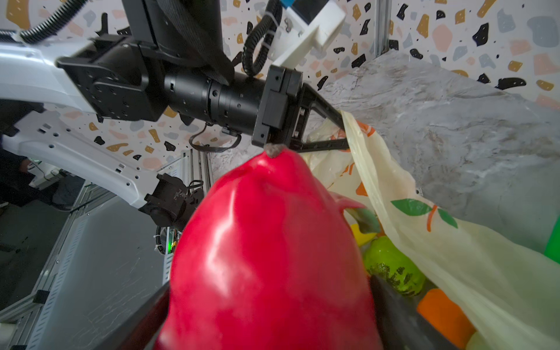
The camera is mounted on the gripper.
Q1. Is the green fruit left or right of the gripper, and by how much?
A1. 14.9 centimetres right.

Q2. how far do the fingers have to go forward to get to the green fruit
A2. 11.1 centimetres.

